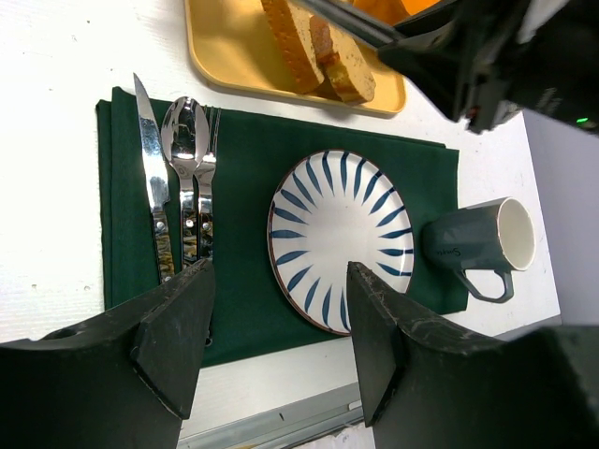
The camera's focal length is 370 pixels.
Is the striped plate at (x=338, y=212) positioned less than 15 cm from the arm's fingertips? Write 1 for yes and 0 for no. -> 0
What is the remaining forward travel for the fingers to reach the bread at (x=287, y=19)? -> Roughly 31.0 cm.
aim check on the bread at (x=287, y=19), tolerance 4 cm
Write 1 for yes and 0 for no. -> 1
